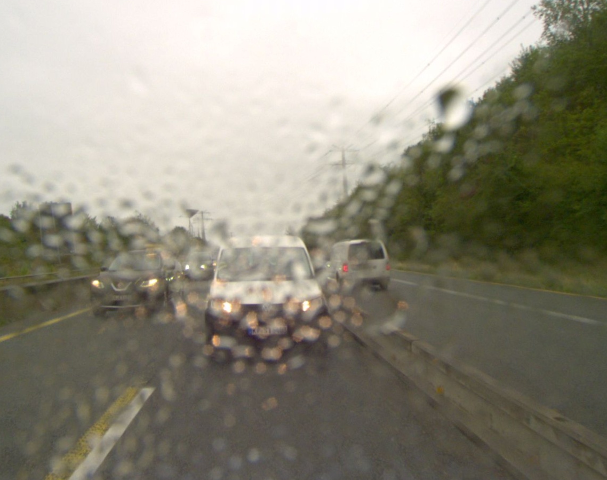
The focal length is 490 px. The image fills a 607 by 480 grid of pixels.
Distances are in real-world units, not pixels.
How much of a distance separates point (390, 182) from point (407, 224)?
23592 mm

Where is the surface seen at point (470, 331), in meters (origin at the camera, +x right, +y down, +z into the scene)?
(3.07, 1.74, 9.48)

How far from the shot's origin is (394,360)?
19.8ft

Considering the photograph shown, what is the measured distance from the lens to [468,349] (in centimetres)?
790

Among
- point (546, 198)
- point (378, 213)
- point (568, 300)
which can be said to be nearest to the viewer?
point (568, 300)

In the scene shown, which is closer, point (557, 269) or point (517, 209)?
point (557, 269)

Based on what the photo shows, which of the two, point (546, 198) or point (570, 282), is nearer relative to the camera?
point (570, 282)

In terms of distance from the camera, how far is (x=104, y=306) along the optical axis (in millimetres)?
10972

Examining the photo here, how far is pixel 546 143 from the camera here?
2733 centimetres

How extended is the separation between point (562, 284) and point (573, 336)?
882cm

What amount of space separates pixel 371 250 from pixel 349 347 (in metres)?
6.35

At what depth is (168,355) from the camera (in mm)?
7596

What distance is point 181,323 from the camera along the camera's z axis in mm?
11046

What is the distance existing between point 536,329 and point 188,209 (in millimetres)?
48531

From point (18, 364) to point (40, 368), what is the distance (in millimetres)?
591

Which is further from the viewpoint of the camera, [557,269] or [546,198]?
[546,198]

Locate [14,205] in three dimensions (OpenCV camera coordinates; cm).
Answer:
(-4515, -538, 7113)

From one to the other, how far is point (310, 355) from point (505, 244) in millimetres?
20621

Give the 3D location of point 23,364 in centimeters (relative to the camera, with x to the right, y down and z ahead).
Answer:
(-448, 198, 724)

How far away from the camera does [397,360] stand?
5.93 metres

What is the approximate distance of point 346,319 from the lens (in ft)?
29.9

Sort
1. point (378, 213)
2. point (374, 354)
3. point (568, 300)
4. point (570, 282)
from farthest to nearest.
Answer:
1. point (378, 213)
2. point (570, 282)
3. point (568, 300)
4. point (374, 354)

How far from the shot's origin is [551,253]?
2243cm
